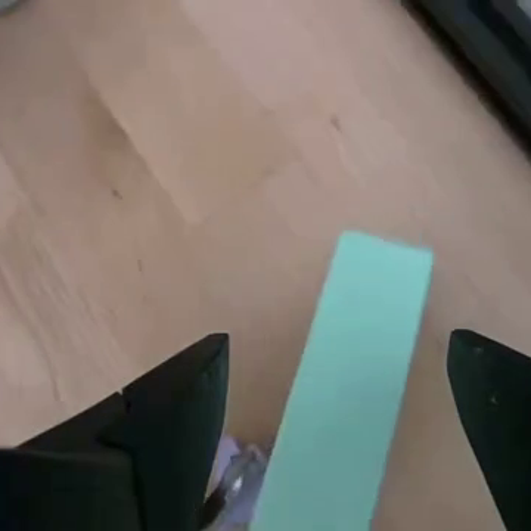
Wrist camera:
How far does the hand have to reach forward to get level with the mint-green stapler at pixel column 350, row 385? approximately 1.1 centimeters
